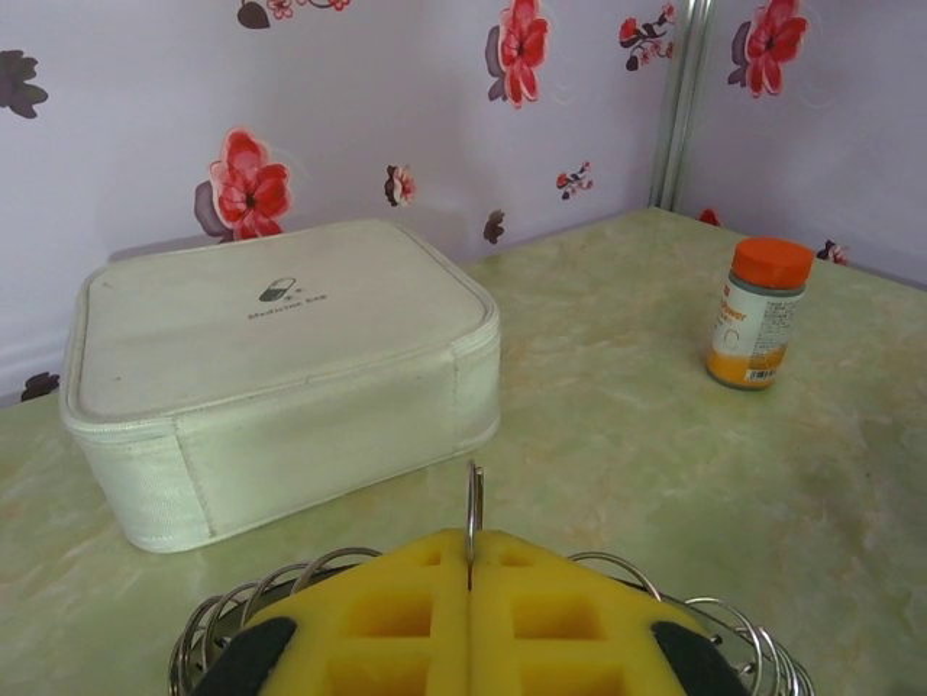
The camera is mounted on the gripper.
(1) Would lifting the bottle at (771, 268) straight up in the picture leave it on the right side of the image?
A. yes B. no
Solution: A. yes
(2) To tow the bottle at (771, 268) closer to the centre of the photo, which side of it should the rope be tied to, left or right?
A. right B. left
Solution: B. left
